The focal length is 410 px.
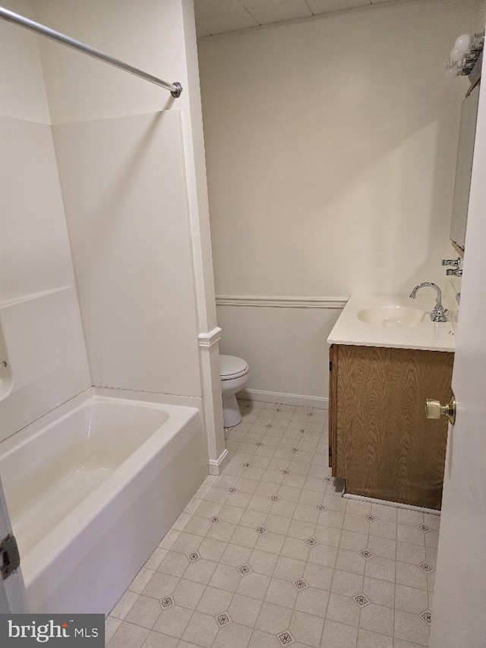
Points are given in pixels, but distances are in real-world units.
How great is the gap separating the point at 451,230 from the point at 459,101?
2.24ft

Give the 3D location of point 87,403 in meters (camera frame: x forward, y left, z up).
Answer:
(2.35, 0.88, -0.45)

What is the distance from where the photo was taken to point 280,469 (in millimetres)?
2359

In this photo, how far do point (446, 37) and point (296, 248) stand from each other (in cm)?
137

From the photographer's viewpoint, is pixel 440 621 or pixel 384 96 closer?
pixel 440 621

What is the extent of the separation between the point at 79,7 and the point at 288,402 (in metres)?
2.62

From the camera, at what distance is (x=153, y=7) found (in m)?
1.81

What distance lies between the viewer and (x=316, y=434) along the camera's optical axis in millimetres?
2693

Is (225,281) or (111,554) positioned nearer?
(111,554)

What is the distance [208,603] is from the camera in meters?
1.58

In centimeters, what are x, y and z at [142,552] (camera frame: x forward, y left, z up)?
(176, 43, -97)

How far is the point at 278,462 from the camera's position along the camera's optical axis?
7.96 feet

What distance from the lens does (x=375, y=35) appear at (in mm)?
2297

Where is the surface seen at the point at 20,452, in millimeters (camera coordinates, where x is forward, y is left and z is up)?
(1919, 1028, -594)

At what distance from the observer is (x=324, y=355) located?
2914mm

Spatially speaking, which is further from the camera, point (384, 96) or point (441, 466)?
point (384, 96)

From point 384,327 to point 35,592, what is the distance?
68.2 inches

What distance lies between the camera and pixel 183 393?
2.24 m

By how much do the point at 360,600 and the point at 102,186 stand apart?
7.03ft

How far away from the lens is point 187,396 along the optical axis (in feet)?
7.33

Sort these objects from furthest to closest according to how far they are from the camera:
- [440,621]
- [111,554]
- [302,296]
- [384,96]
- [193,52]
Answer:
[302,296] → [384,96] → [193,52] → [111,554] → [440,621]

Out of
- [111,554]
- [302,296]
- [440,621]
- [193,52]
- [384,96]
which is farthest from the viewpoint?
[302,296]

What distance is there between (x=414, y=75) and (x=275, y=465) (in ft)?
7.59
